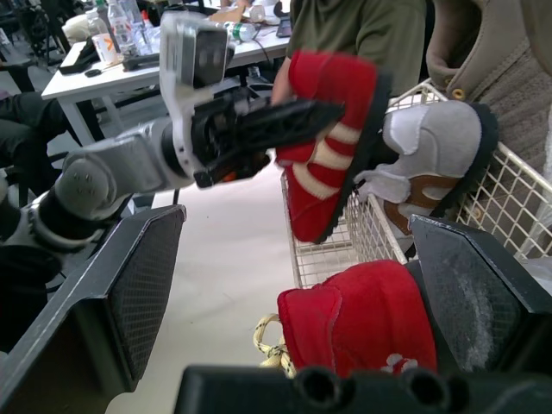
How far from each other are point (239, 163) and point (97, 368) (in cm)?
19.4

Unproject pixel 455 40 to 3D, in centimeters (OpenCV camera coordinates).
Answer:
(13.8, -12.8, 25.7)

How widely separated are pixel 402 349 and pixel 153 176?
0.217 metres

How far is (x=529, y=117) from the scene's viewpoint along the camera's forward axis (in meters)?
0.235

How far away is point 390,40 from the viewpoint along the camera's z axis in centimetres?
85.4

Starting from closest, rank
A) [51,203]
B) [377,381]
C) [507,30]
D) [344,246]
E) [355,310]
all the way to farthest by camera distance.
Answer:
1. [377,381]
2. [355,310]
3. [507,30]
4. [51,203]
5. [344,246]

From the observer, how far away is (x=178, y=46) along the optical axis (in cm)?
21.5

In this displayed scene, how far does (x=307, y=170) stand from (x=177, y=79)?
113mm

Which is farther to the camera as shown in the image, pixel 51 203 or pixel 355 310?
pixel 51 203

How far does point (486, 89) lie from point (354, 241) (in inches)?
8.67

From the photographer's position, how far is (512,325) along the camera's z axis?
2.44 inches

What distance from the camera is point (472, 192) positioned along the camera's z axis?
0.279 m

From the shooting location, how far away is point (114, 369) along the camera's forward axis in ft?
0.216

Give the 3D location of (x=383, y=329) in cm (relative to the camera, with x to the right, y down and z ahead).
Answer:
(4.4, 5.0, 13.8)

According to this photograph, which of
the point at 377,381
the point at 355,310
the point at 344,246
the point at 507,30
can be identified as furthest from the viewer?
the point at 344,246

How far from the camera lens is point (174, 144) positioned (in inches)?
9.69

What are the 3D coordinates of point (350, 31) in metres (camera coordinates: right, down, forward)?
(0.210, -0.497, 0.950)

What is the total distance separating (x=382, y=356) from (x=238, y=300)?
0.270m

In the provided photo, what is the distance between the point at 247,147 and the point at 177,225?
15.1cm

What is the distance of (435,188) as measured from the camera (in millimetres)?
260

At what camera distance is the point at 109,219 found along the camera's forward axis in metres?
0.311

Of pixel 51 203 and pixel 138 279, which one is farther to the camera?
pixel 51 203

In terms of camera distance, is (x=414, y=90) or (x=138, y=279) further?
(x=414, y=90)
